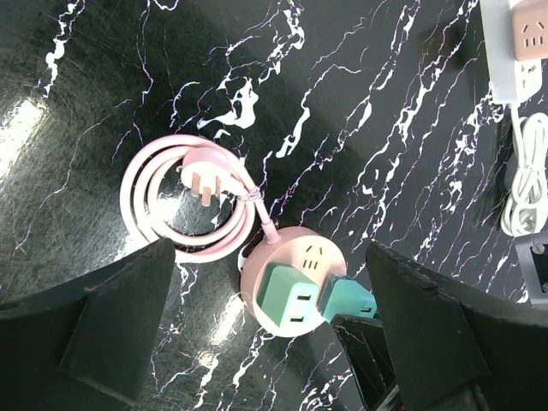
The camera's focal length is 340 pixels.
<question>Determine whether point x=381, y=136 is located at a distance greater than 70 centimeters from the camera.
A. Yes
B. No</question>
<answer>B. No</answer>
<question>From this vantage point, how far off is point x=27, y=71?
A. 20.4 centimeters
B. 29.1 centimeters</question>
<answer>A. 20.4 centimeters</answer>
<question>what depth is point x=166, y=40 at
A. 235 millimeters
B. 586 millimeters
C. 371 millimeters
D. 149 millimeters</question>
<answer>A. 235 millimeters</answer>
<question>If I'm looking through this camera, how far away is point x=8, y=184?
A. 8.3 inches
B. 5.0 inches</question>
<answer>A. 8.3 inches</answer>
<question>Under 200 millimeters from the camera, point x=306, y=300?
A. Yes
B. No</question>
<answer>B. No</answer>
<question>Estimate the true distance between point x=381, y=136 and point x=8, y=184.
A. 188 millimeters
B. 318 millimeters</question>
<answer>B. 318 millimeters</answer>
